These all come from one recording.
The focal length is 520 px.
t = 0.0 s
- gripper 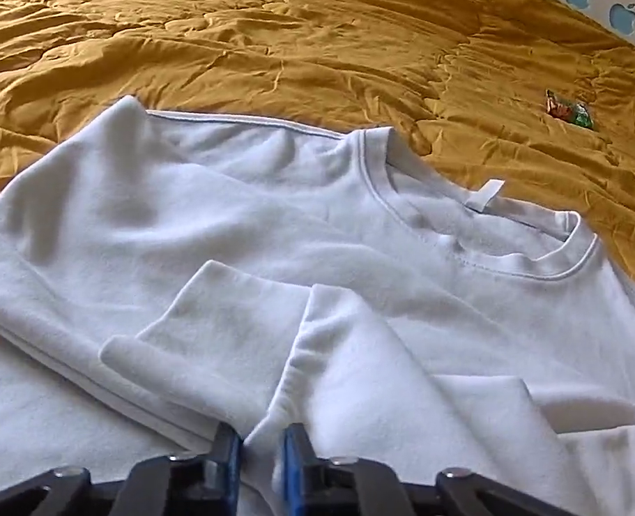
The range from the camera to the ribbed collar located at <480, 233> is thirty-three centimetres.
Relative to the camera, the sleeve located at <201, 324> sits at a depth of nineteen centimetres.
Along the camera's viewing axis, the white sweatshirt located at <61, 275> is twenty-one centimetres out.
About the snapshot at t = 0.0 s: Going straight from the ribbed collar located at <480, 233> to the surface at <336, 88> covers twenty-two centimetres.
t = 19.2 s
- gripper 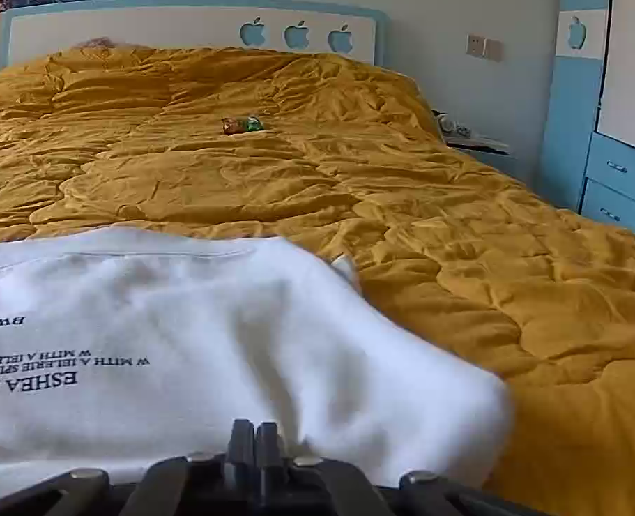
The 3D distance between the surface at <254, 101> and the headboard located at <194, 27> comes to fifty-nine centimetres.
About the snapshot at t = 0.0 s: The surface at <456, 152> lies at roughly forty-five centimetres from the camera.
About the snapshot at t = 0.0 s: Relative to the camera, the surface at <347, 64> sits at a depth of fifty-nine centimetres.
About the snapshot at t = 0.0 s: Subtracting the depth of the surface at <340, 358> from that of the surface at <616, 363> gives nine centimetres.
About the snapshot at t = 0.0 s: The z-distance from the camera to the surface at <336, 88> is forty-eight centimetres.
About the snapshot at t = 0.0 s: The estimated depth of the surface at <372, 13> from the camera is one hundred fourteen centimetres.
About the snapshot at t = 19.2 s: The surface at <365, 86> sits one hundred seventy-two centimetres from the camera.
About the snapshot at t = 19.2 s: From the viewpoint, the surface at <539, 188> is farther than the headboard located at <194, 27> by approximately thirty-nine centimetres.
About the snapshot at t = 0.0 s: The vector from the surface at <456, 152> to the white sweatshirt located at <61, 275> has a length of thirty-five centimetres.
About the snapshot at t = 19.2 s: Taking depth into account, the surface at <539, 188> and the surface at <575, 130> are thirty-seven centimetres apart.
